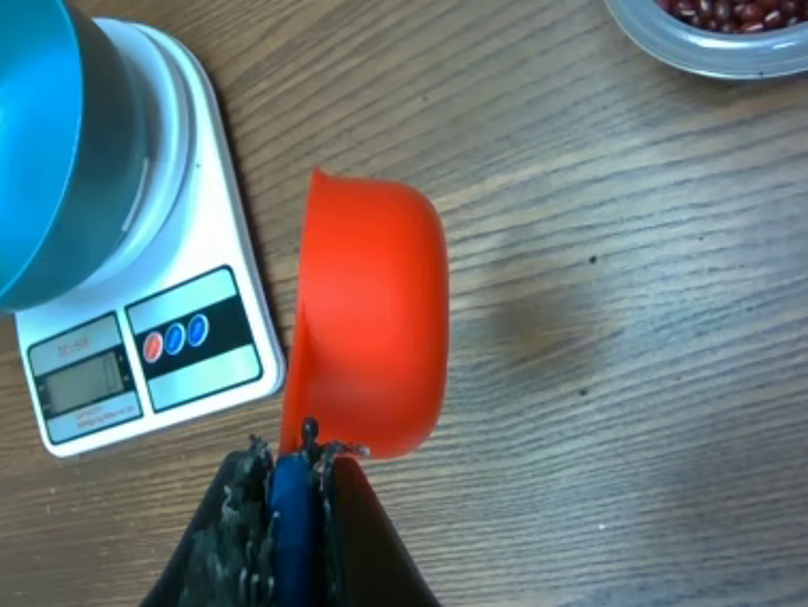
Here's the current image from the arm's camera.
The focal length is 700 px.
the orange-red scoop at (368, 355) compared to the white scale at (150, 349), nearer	The orange-red scoop.
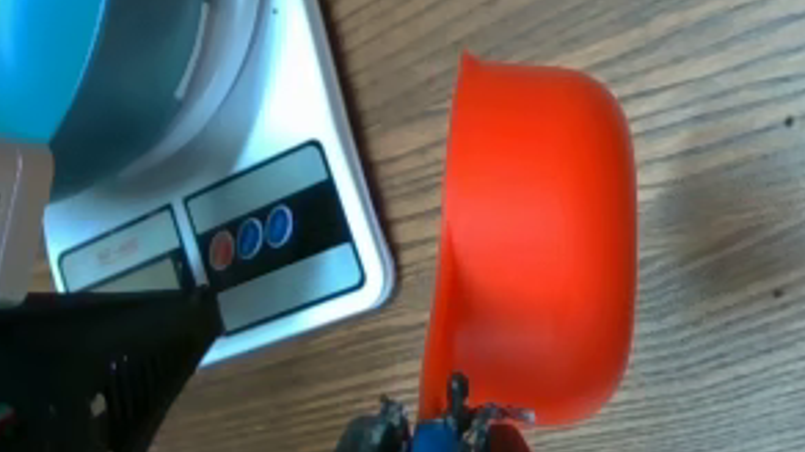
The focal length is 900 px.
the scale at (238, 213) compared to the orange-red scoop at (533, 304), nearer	The orange-red scoop.
